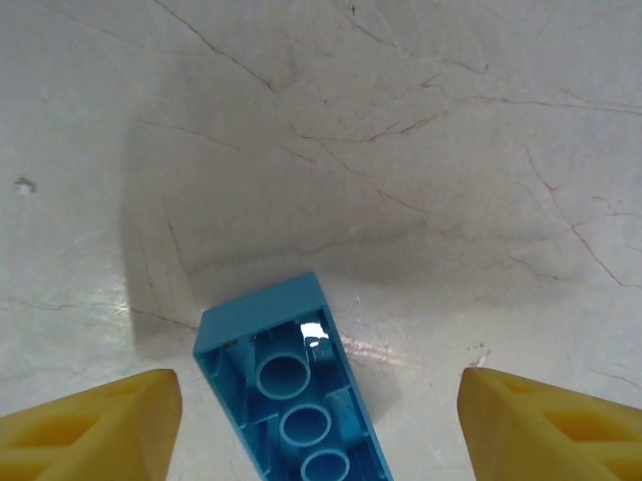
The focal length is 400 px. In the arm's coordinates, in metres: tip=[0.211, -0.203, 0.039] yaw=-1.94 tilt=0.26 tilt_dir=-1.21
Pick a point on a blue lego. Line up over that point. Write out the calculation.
Blue lego: pixel (268, 350)
Going straight down, the gripper lands at: (316, 383)
Gap right in the image ~ -0.011 m
Gap up in the image ~ 0.010 m
Image right, in the arm's axes = (cos(yaw), sin(yaw)) = (cos(-1.94), sin(-1.94)) = (-0.361, -0.933)
Image up, in the arm's axes = (-sin(yaw), cos(yaw)) = (0.933, -0.361)
Move = gap right * image right + gap up * image up = -0.011 * (-0.361, -0.933) + 0.010 * (0.933, -0.361) = (0.013, 0.007) m
Target = tip + move = (0.211, -0.203) + (0.013, 0.007) = (0.224, -0.196) m
Length of the move = sqrt(0.013**2 + 0.007**2) = 0.015 m
Lined up before the move (within 0.02 m)? 0.015 < 0.02, so yes
